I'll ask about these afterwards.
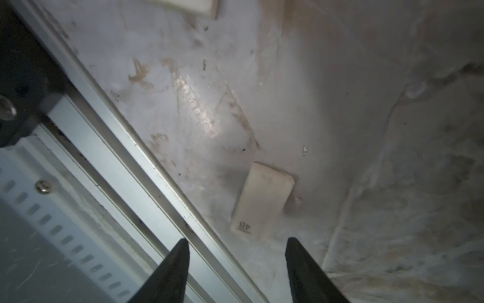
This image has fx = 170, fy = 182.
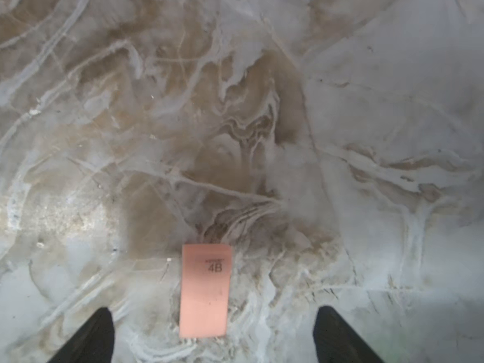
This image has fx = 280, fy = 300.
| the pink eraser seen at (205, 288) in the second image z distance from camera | 14.3 centimeters |
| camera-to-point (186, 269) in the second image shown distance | 13.9 centimeters |
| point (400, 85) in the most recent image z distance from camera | 15.5 centimeters |
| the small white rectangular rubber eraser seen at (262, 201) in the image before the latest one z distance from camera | 9.8 centimeters |
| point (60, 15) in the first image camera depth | 8.7 centimeters |
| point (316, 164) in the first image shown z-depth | 9.8 centimeters |
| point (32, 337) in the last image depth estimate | 13.7 centimeters |
